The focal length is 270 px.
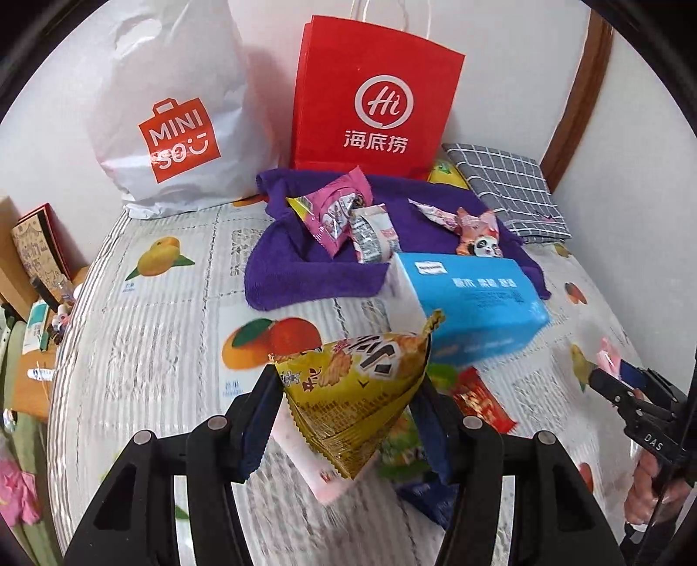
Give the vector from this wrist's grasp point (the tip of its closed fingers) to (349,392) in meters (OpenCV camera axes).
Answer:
(0.003, -0.003, -0.040)

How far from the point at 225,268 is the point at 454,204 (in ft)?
1.208

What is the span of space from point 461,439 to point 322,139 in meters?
0.376

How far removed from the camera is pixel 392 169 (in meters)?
0.379

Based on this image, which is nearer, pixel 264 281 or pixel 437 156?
pixel 264 281

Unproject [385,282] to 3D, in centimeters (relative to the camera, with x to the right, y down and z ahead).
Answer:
(3.9, -1.8, 24.3)

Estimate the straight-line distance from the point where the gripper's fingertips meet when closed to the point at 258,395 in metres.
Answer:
0.052

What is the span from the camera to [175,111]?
198 mm

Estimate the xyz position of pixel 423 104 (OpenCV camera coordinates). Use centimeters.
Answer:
(11.7, -28.5, 29.6)

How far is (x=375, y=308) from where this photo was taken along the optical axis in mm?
252

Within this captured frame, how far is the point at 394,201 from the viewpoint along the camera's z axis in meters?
0.389

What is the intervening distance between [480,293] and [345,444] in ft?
0.551

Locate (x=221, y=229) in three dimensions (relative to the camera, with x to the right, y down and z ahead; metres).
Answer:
(-0.146, -0.088, 0.293)

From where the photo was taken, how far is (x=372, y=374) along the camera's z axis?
0.090 metres

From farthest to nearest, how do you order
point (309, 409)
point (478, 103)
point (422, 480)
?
point (478, 103), point (422, 480), point (309, 409)

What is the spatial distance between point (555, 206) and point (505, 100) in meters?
0.302

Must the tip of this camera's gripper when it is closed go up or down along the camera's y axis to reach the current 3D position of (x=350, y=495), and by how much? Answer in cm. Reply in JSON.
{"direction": "down", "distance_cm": 9.2}

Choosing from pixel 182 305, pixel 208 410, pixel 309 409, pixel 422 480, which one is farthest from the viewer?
pixel 182 305

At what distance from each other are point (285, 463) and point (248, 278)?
0.151 m

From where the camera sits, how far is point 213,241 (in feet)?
0.913

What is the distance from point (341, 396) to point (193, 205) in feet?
1.134

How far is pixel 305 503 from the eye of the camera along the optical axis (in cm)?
13.5

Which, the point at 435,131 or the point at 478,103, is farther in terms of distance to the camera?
the point at 478,103

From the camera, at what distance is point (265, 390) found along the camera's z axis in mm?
92

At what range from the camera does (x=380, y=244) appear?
0.263 metres

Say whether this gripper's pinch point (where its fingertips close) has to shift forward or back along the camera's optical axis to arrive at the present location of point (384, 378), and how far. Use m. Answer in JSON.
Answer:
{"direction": "back", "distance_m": 0.042}

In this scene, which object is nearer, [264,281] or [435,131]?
[264,281]
